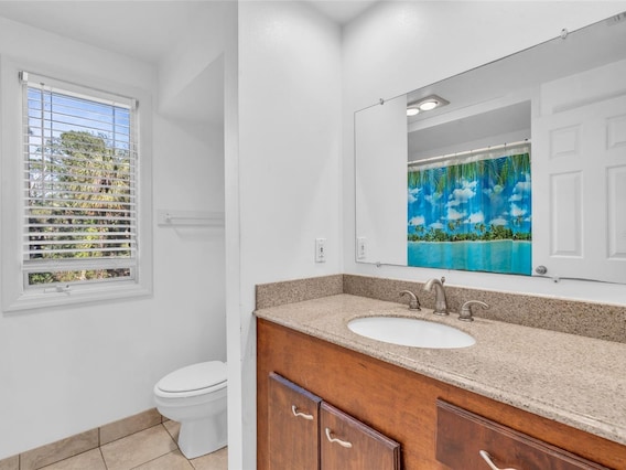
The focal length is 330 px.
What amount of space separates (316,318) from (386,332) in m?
0.30

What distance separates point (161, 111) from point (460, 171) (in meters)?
1.91

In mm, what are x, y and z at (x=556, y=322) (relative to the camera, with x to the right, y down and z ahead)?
(797, 288, 1078)

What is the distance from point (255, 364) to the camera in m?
1.40

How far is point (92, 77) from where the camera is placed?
1.96 metres

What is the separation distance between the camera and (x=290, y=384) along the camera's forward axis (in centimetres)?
119

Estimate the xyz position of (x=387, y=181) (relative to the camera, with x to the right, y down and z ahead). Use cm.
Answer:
(37, -26, 162)

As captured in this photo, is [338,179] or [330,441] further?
[338,179]

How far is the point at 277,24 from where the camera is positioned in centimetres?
150

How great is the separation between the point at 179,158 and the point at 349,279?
4.91 ft

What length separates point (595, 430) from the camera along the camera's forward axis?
0.56 m

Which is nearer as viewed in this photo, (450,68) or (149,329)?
(450,68)

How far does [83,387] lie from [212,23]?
214 centimetres

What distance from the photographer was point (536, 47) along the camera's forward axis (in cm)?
114

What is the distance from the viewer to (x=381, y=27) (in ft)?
5.19

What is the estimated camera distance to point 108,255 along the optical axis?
2039 millimetres

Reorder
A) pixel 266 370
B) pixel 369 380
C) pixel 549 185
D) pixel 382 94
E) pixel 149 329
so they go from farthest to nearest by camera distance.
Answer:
pixel 149 329 → pixel 382 94 → pixel 266 370 → pixel 549 185 → pixel 369 380

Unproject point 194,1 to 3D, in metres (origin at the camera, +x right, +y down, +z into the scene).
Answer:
(-0.58, -1.14, 1.59)

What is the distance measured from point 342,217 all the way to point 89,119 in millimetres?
1668

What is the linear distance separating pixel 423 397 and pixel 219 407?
4.71 feet

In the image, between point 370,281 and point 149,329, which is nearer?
point 370,281

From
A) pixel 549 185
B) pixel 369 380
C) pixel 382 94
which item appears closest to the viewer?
pixel 369 380

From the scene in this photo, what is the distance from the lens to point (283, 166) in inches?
59.6
